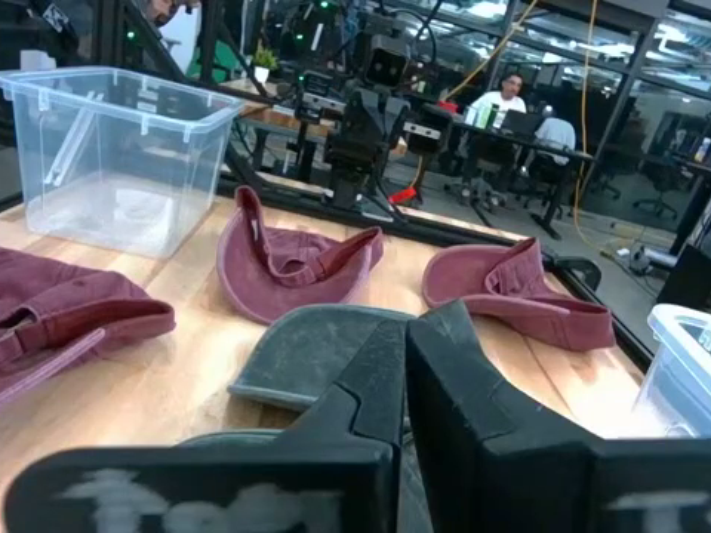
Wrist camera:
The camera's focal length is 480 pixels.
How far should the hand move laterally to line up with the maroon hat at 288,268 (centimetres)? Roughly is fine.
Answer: 10 centimetres to the left
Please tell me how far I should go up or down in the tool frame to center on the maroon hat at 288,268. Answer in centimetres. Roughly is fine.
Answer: 13 centimetres down
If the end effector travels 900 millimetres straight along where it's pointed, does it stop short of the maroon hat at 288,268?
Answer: nope
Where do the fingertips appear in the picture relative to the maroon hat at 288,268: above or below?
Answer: below
